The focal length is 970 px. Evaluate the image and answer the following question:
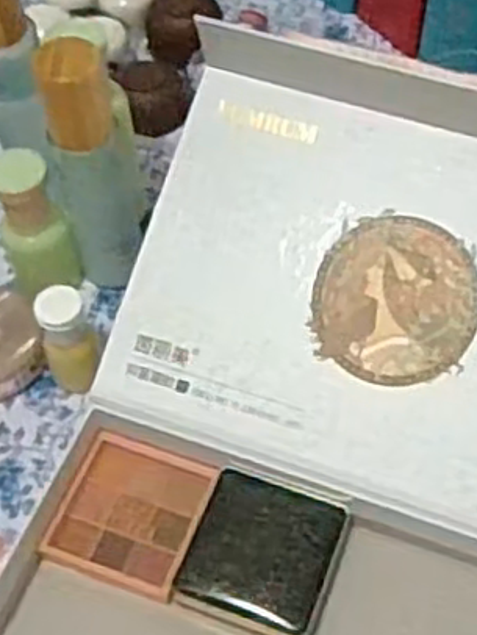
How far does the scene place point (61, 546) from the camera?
519 millimetres

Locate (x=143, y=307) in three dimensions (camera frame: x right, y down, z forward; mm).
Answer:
(-52, -6, 535)

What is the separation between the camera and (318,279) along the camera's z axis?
1.703 ft

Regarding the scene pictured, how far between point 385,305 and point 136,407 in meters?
0.144

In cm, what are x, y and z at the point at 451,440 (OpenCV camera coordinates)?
(11.0, 6.3, 49.5)

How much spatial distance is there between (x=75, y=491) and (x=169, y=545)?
2.43 inches

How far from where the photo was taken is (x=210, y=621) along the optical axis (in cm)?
49.9

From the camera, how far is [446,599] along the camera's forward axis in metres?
0.488

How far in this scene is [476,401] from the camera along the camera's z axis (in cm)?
49.4

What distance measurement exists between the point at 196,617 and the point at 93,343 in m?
0.164

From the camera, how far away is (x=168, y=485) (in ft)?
1.737

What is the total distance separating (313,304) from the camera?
0.518m

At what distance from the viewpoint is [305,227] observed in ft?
1.719

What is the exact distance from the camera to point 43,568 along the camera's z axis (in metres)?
0.513

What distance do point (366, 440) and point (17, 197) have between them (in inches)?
9.31

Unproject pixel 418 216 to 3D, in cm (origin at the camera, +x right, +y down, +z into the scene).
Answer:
(9.6, -5.4, 51.3)

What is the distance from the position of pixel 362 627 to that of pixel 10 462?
0.218m

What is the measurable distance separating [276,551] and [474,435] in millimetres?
117
